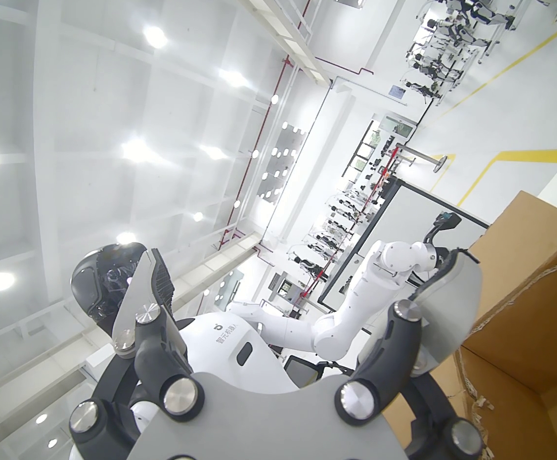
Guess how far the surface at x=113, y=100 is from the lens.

approx. 253.7 centimeters

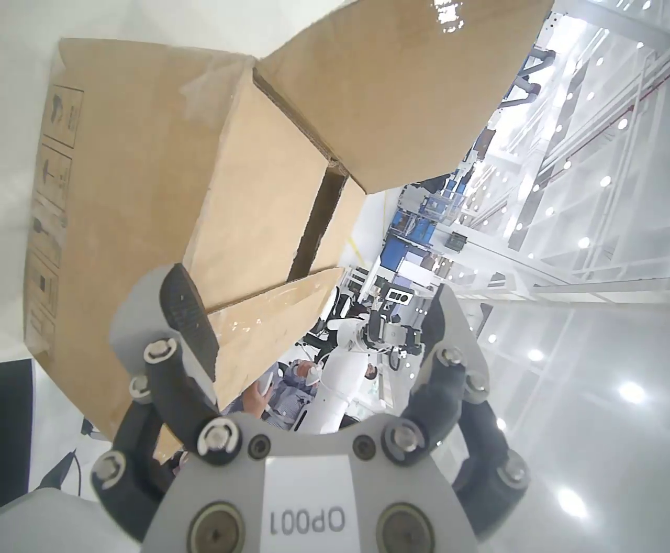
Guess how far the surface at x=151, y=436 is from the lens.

approx. 7.0 centimeters

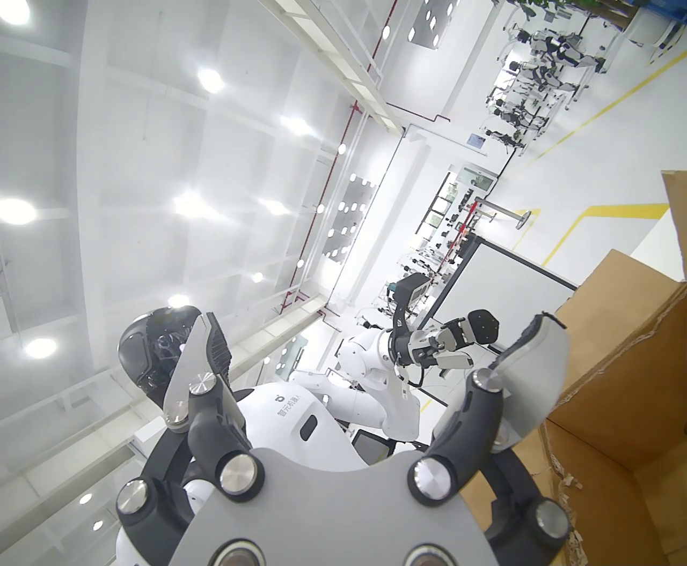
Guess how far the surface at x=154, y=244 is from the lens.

approx. 290.4 centimeters

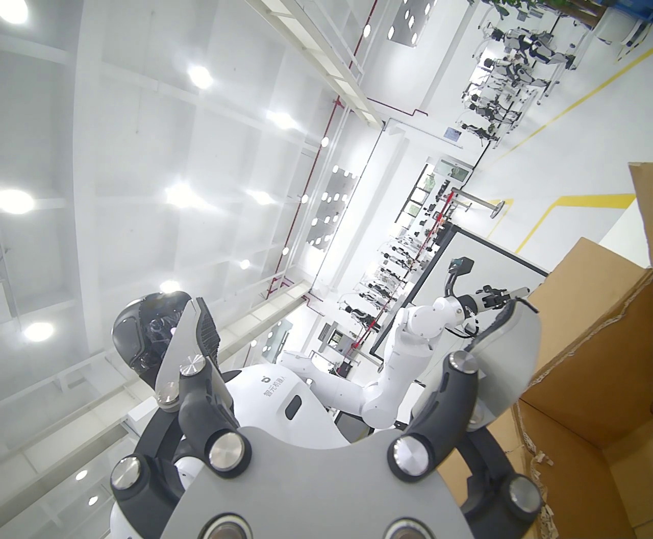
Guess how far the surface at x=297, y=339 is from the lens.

approx. 614.7 centimeters

